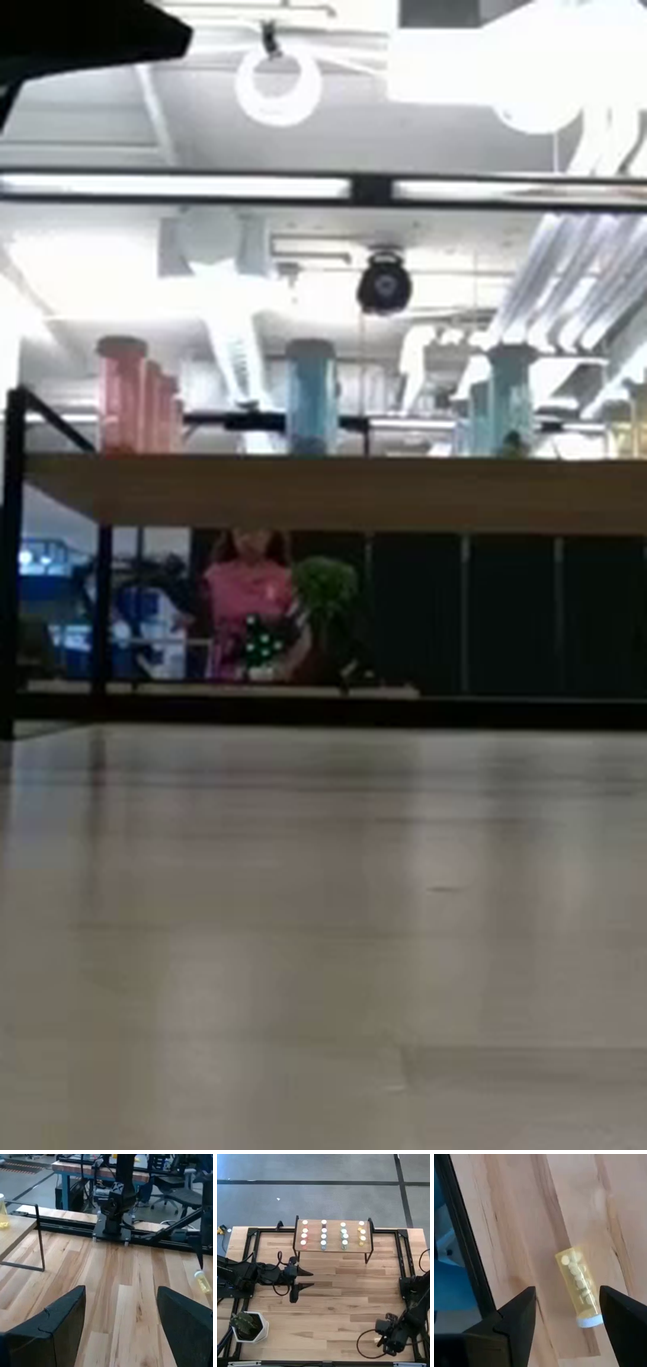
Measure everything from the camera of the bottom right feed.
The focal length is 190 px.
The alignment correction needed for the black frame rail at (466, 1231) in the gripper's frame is 10.2 cm to the left and 1.4 cm up.
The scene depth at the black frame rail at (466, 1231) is 20.2 cm.
